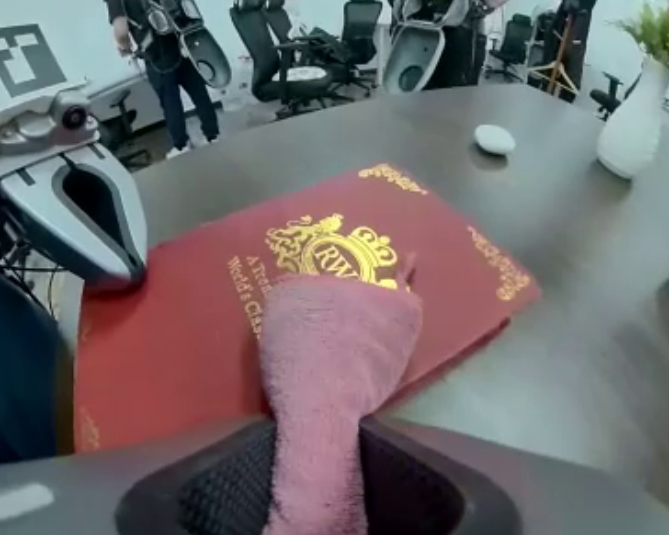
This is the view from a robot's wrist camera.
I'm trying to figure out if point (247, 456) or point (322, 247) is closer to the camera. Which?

point (247, 456)

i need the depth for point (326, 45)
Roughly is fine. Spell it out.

seventy-six inches

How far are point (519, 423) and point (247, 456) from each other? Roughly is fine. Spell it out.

six inches

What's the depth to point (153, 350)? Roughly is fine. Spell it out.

five inches

